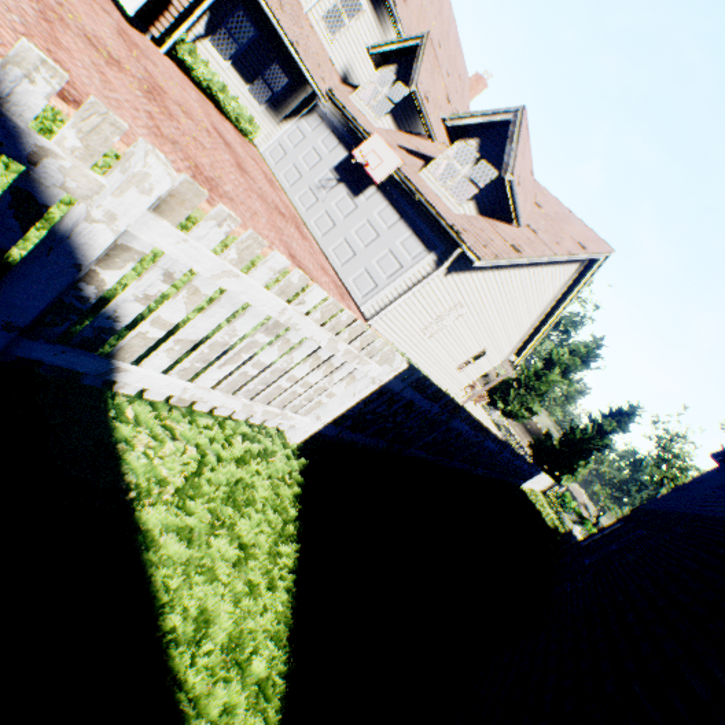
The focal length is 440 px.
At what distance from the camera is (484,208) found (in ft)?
44.4

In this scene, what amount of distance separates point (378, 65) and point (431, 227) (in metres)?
7.72

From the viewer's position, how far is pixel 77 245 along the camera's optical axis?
1.54 m

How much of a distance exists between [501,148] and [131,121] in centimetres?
1040

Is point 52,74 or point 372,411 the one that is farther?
point 372,411

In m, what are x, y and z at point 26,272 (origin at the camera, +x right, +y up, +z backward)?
(-1.25, 0.34, -1.56)

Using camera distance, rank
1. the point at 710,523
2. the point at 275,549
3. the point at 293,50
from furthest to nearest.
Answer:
the point at 293,50, the point at 710,523, the point at 275,549

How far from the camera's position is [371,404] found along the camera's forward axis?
4456mm

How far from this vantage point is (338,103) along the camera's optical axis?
15401mm

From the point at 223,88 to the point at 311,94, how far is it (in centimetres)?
370

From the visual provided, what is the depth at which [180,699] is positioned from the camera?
6.08 ft

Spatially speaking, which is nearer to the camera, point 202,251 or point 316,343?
point 202,251

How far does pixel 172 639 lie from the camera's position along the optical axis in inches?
75.7

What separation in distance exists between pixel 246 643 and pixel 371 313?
443 inches

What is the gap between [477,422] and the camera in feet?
24.0

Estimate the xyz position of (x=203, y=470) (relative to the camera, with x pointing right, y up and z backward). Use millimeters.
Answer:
(-1012, -684, -2752)

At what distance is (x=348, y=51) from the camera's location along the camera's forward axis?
641 inches

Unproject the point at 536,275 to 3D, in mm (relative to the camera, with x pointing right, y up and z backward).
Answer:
(5970, 3030, -15533)

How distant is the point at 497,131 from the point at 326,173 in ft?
18.9

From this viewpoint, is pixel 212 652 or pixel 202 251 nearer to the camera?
pixel 202 251

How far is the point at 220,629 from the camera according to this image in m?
2.17

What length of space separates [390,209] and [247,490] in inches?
487

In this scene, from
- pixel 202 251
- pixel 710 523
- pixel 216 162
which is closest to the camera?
pixel 202 251
